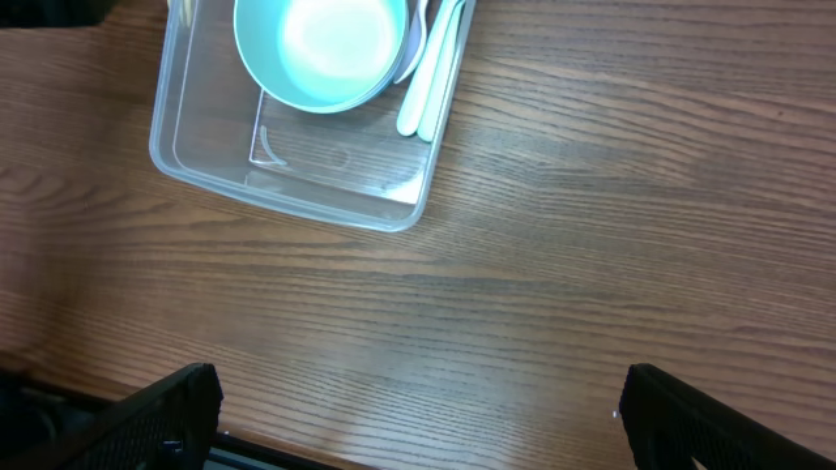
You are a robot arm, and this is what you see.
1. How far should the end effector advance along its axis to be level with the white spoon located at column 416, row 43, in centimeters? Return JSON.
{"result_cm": 28.4}
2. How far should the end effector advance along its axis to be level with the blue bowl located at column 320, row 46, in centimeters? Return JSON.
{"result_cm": 29.0}
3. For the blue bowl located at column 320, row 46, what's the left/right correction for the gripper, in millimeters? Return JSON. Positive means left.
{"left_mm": 76}
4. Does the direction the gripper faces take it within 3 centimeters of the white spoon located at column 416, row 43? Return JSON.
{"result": false}
